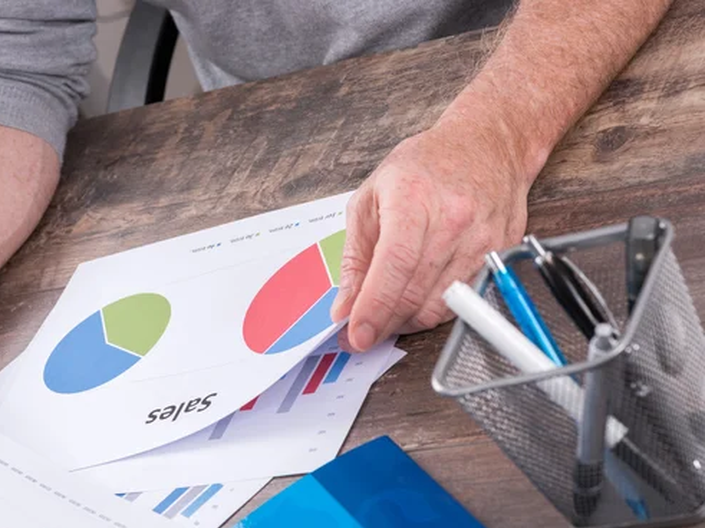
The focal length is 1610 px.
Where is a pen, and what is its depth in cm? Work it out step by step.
Location: (552, 388)
Opposite edges: (454, 281), (661, 491)
Apparent size = √((661 − 454)² + (491 − 281)²) = 295 px
Physical size ≈ 12.8 cm
Distance from the camera = focal length × physical size / apparent size = 1610 × 12.8 / 295 = 69.9 cm
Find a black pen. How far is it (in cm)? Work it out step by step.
Location: (572, 289)
Opposite edges: (527, 236), (616, 332)
Apparent size = √((616 − 527)² + (332 − 236)²) = 131 px
Physical size ≈ 5.7 cm
Distance from the camera = focal length × physical size / apparent size = 1610 × 5.7 / 131 = 70.1 cm
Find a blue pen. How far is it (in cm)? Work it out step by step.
Location: (557, 357)
Opposite edges: (491, 251), (643, 518)
Apparent size = √((643 − 491)² + (518 − 251)²) = 307 px
Physical size ≈ 13.7 cm
Distance from the camera = focal length × physical size / apparent size = 1610 × 13.7 / 307 = 71.8 cm
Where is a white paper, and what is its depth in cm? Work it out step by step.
Location: (178, 352)
Opposite edges: (26, 444), (348, 197)
Apparent size = √((348 − 26)² + (444 − 197)²) = 406 px
Physical size ≈ 24.4 cm
Distance from the camera = focal length × physical size / apparent size = 1610 × 24.4 / 406 = 96.8 cm
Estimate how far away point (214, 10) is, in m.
1.39
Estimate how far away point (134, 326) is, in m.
1.00
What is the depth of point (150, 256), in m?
1.07
